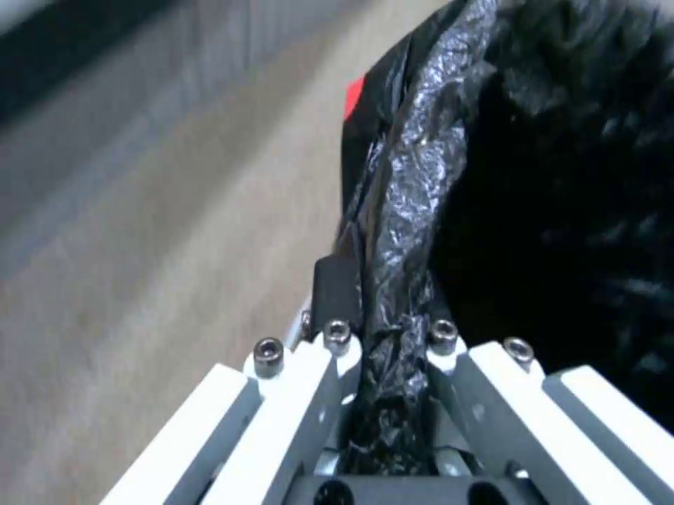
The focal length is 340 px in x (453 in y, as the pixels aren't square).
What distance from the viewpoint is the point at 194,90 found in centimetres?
55.7

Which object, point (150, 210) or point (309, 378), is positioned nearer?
point (309, 378)

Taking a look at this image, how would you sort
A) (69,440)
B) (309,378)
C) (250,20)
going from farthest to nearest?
(250,20)
(69,440)
(309,378)

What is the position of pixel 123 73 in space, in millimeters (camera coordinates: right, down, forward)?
(-278, -175, 440)

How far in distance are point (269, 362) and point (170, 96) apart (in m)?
0.53

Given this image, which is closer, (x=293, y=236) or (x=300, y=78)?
(x=293, y=236)

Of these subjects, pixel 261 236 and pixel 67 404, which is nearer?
pixel 67 404

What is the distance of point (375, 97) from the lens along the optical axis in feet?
0.49

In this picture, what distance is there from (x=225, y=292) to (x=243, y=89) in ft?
1.02

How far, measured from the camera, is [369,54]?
2.311 ft

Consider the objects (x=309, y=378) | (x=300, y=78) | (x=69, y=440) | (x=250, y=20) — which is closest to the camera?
(x=309, y=378)

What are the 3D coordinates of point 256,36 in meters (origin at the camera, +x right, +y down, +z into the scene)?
(-0.144, -0.289, 0.608)

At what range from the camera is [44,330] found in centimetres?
38.5

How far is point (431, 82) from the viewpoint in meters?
0.12

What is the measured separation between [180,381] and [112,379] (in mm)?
73

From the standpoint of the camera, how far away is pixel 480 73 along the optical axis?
0.13 metres

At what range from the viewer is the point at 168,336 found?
0.41 metres

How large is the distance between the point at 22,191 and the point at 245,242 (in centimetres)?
25.8

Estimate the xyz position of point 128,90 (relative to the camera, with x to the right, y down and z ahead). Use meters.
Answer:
(-0.282, -0.164, 0.458)

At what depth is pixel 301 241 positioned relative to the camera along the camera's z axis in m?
0.50

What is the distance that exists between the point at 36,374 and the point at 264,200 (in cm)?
30.7

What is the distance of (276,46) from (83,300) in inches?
18.40

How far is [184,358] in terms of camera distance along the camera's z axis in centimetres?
40.1
